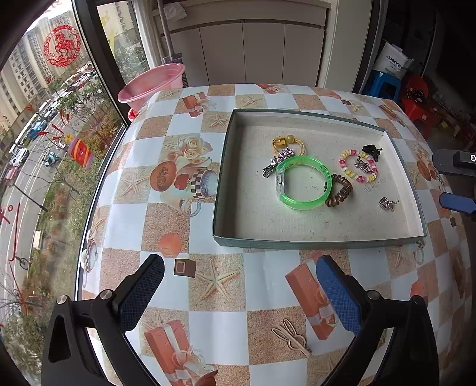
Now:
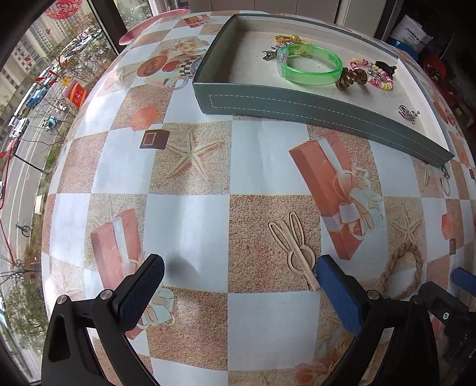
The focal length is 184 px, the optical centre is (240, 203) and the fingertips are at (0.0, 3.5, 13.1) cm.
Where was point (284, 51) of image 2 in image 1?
[281, 171]
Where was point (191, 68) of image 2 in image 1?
[201, 186]
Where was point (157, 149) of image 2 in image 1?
[188, 277]
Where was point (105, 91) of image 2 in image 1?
[122, 197]
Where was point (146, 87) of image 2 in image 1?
[164, 207]
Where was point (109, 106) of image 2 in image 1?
[132, 221]
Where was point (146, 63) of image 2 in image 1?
[157, 170]
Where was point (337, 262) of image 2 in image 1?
[317, 341]
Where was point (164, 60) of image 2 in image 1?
[174, 170]
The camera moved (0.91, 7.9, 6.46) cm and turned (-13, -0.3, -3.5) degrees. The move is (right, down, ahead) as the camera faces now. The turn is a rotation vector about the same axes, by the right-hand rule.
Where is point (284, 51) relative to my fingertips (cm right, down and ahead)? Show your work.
Match in image 1: (281, 171)
Lens distortion: too large to triangulate
Depth by eye ~ 14.7 cm
Right of the camera ~ 4.9 cm
Down from the camera ~ -16.7 cm
From the fingertips = (right, down, depth) - fingertips = (4.9, -16.7, 14.7) - (0.0, 3.5, 13.1) = (4.9, -20.2, 1.6) cm
Is that point where the fingertips would close? no
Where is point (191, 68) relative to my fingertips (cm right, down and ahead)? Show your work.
Match in image 1: (201, 186)
Lens distortion: too large to triangulate
Depth by eye ~ 16.6 cm
Right of the camera ~ -5.6 cm
Down from the camera ~ -15.7 cm
From the fingertips = (right, down, depth) - fingertips = (-5.6, -15.7, 16.6) - (0.0, 3.5, 13.1) = (-5.6, -19.2, 3.5) cm
Is that point where the fingertips would close? no
